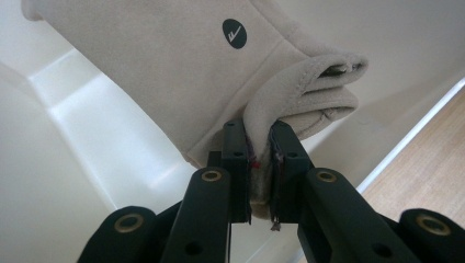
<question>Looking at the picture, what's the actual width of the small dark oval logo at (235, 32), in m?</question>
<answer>0.013</answer>
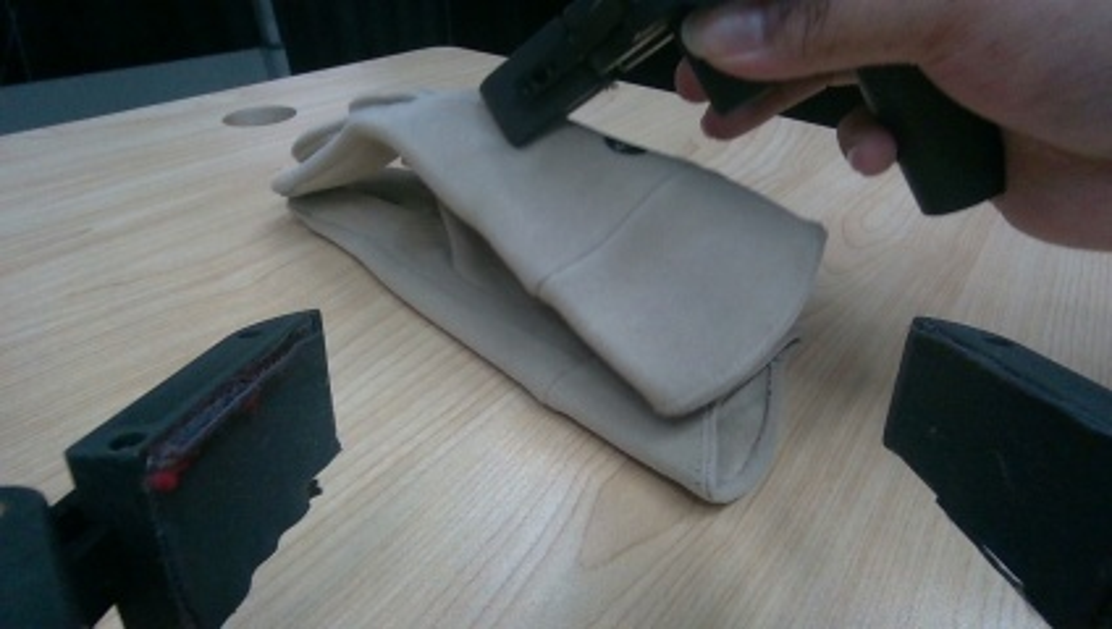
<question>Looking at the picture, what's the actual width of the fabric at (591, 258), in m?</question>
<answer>0.084</answer>
